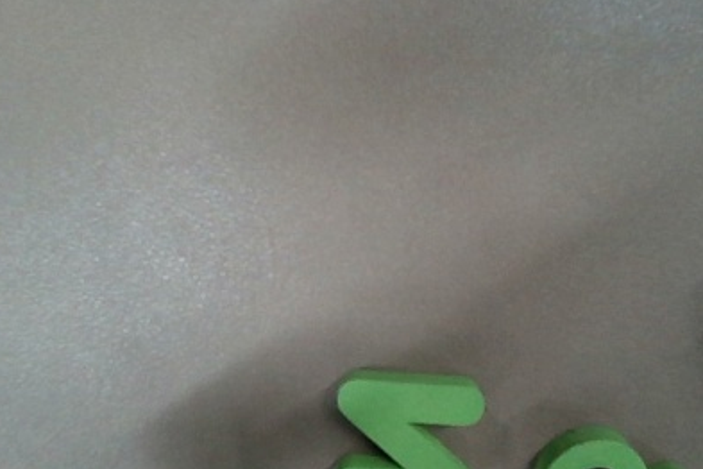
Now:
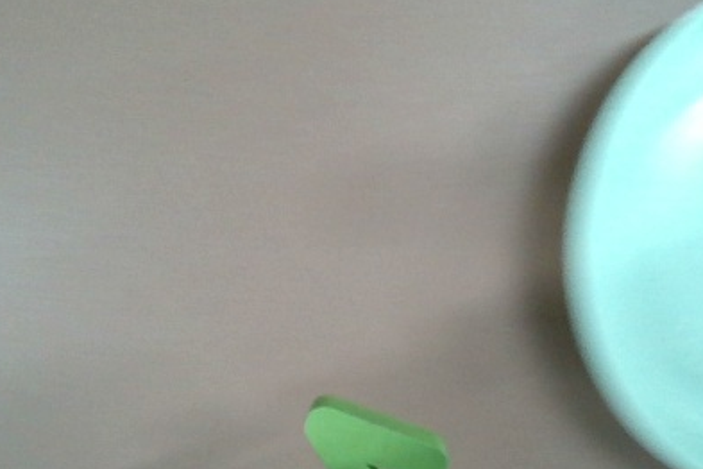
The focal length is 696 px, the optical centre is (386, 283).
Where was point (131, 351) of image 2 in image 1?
out of view
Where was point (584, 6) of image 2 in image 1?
out of view
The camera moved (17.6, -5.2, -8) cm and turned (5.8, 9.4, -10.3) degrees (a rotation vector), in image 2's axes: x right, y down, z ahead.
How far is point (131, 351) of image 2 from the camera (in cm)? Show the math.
Same point in image 1: out of view, so can't triangulate
Depth by eye ≈ 24.3 cm
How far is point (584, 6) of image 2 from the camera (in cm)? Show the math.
Same point in image 1: out of view, so can't triangulate
Depth by eye ≈ 25.5 cm
